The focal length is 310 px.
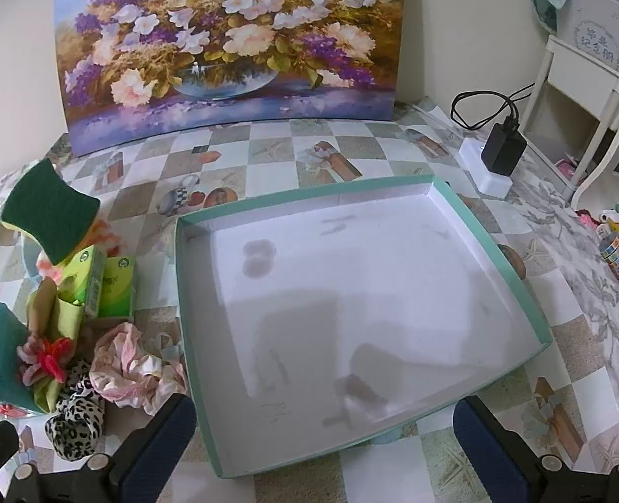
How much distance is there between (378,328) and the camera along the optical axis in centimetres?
23.7

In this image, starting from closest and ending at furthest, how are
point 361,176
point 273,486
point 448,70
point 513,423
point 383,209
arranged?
1. point 273,486
2. point 513,423
3. point 383,209
4. point 361,176
5. point 448,70

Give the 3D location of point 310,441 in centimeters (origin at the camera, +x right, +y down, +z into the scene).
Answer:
(0.0, 12.6, 17.9)

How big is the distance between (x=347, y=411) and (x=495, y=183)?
35.8 centimetres

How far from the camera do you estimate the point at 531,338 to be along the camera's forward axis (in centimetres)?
22.5

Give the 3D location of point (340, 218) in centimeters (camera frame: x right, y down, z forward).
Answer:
(3.1, -3.5, 31.7)

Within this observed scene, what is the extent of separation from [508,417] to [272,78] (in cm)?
53.0

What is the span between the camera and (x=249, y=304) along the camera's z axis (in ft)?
0.81

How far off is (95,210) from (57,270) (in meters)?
0.07

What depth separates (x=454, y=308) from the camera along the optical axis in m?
0.25

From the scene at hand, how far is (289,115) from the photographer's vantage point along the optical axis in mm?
479

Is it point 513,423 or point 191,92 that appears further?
point 191,92

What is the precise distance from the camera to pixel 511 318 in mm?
246

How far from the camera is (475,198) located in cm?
37.1

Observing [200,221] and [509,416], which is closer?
[509,416]

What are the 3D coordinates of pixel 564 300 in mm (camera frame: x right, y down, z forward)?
(288, 42, 261)

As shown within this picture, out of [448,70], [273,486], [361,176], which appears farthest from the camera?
[448,70]

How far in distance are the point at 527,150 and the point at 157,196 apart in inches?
26.93

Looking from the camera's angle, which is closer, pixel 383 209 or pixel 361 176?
pixel 383 209

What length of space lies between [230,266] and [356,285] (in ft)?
0.37

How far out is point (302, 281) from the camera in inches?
10.43

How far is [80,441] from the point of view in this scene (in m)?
0.14

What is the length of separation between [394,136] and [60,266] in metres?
0.47
